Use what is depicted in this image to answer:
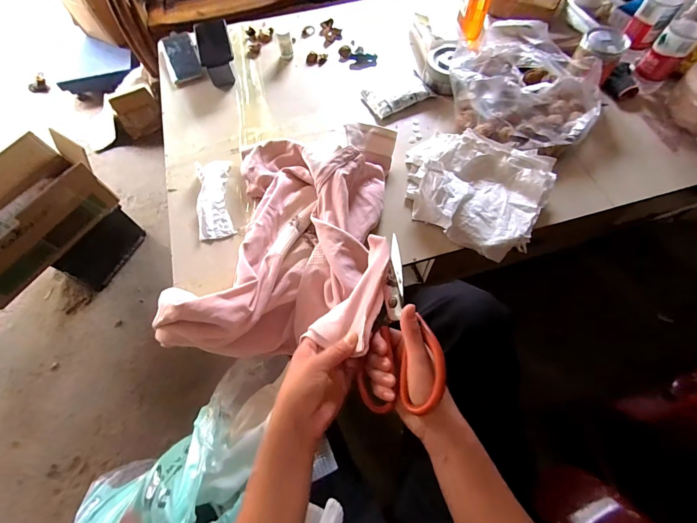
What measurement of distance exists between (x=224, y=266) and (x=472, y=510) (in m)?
0.48

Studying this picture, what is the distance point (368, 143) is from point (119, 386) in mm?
949

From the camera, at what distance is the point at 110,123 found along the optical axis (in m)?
1.32

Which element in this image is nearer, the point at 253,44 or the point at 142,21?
the point at 253,44

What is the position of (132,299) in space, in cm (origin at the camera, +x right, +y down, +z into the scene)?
(-65.6, 11.5, 104.6)

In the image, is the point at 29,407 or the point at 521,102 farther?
the point at 29,407

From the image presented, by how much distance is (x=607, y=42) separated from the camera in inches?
25.58

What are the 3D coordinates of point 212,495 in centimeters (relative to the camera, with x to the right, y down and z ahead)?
(-20.6, 35.6, 52.2)

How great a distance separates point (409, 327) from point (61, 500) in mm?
1037

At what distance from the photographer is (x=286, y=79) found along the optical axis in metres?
0.78

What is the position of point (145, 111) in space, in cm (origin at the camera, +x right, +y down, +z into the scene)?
(-72.5, -53.7, 123.0)

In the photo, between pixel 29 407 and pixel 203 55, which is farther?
pixel 29 407

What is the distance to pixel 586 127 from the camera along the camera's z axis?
640 mm

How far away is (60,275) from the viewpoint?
3.560 ft

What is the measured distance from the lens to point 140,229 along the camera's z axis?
109.4cm

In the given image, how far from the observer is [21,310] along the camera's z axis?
102.9cm

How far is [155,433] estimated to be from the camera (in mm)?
887

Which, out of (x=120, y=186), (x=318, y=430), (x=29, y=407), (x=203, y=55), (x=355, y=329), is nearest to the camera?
(x=318, y=430)

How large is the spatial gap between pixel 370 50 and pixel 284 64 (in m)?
0.20

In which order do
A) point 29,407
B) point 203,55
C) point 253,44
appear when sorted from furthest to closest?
point 29,407 → point 253,44 → point 203,55

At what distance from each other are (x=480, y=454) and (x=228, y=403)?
0.43m

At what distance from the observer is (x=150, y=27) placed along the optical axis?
108.7 cm

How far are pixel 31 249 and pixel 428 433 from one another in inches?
38.94
